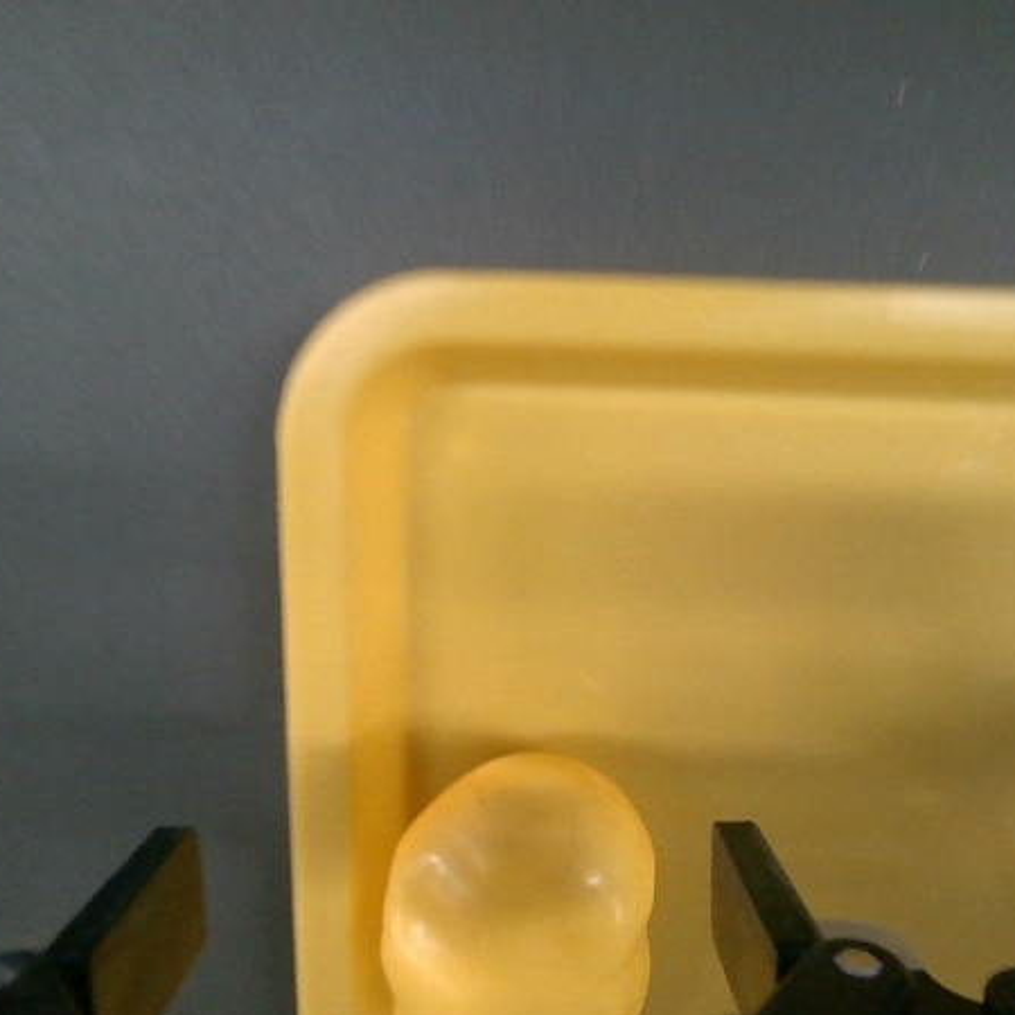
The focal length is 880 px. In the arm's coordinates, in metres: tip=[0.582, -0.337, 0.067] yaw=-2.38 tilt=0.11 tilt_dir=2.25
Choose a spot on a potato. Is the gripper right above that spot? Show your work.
Potato: pixel (513, 914)
Spot straight below the gripper: (471, 789)
Error right in the image ≈ 0.010 m
Error up in the image ≈ -0.022 m
Image right, in the arm's axes = (cos(yaw), sin(yaw)) = (cos(-2.38), sin(-2.38)) = (-0.724, -0.690)
Image up, in the arm's axes = (-sin(yaw), cos(yaw)) = (0.690, -0.724)
Move = error right · image right + error up · image up = 0.010 · (-0.724, -0.690) + (-0.022) · (0.690, -0.724) = (-0.022, 0.009) m
Goal = tip + move = (0.582, -0.337) + (-0.022, 0.009) = (0.560, -0.328) m
Length of the move = √((-0.022)² + 0.009²) = 0.024 m
Lined up (within 0.02 m)? 0.024 ≥ 0.02, so no
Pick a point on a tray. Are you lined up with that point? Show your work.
Tray: pixel (801, 567)
Spot straight below the gripper: (471, 789)
Error right in the image ≈ 0.085 m
Error up in the image ≈ 0.044 m
Image right, in the arm's axes = (cos(yaw), sin(yaw)) = (cos(-2.38), sin(-2.38)) = (-0.724, -0.690)
Image up, in the arm's axes = (-sin(yaw), cos(yaw)) = (0.690, -0.724)
Move = error right · image right + error up · image up = 0.085 · (-0.724, -0.690) + 0.044 · (0.690, -0.724) = (-0.031, -0.091) m
Goal = tip + move = (0.582, -0.337) + (-0.031, -0.091) = (0.551, -0.428) m
Length of the move = √((-0.031)² + (-0.091)²) = 0.096 m
Lined up (within 0.02 m)? 0.096 ≥ 0.02, so no
